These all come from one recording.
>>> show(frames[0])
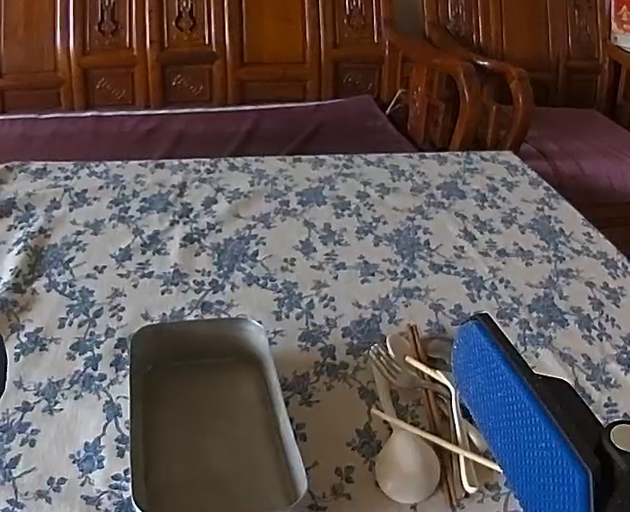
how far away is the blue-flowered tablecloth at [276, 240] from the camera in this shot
28.7 in.

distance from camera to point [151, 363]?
19.7 in.

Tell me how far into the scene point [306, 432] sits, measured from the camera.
18.7 in.

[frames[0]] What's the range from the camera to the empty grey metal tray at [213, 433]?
18.1 in.

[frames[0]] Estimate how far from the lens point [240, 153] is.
47.7 in.

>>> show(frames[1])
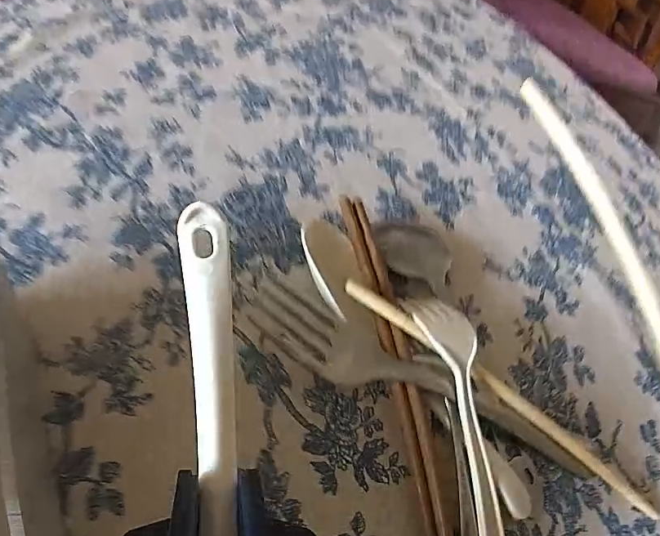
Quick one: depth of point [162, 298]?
8.4 in.

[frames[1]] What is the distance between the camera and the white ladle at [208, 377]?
4.3 in.

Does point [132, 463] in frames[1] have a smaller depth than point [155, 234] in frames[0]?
Yes.

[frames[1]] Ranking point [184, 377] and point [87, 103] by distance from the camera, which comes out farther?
Point [87, 103].

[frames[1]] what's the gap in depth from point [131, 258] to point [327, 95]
4.8 in.

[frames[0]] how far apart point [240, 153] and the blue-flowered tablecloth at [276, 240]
21.2 in.

